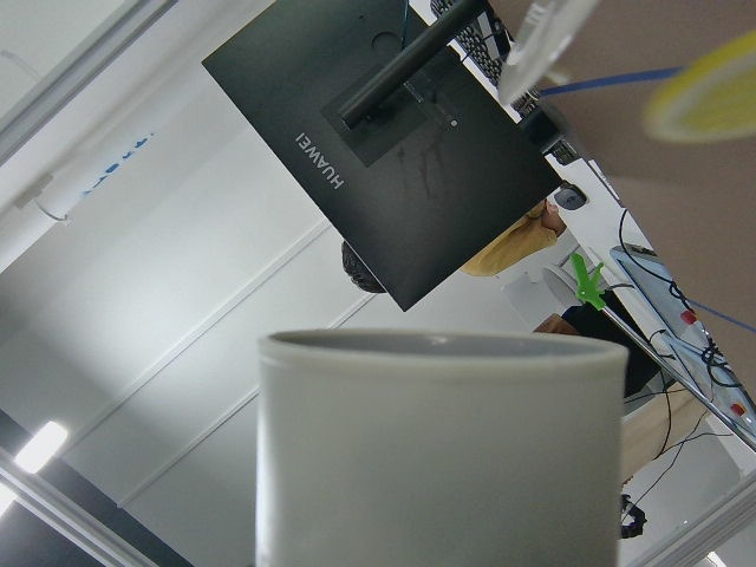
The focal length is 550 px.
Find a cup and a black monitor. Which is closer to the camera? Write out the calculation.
Cup: at (416, 448), depth: about 12.0 cm
Black monitor: at (421, 183), depth: about 84.2 cm
Comparison: 12.0 < 84.2
Answer: cup
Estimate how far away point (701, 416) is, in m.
1.660
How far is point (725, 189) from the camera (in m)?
0.543
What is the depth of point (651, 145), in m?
0.605
